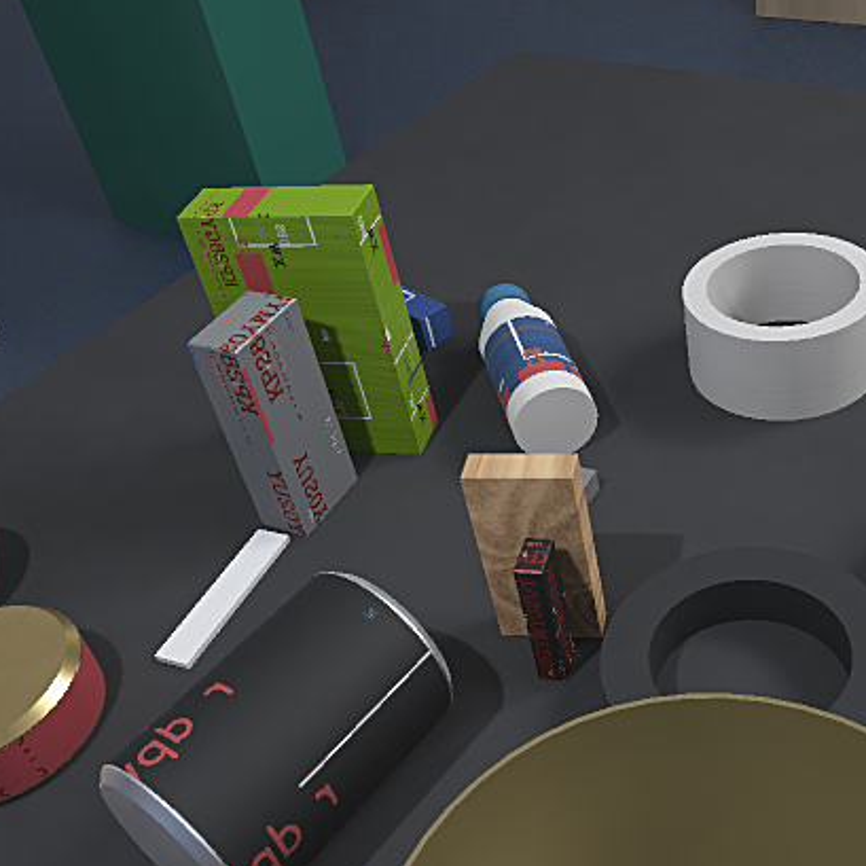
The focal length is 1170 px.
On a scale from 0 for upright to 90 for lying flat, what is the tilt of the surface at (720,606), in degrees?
Approximately 0°.
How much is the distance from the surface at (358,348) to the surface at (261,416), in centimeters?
Approximately 7 cm.
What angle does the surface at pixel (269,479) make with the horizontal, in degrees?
Approximately 90°.
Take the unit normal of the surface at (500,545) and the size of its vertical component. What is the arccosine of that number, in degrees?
Approximately 90°.
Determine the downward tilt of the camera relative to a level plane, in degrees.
Approximately 37°.
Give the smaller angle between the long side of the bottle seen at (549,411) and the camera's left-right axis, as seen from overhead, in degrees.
Approximately 80°.
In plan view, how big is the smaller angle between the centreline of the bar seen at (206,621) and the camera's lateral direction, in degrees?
Approximately 62°.
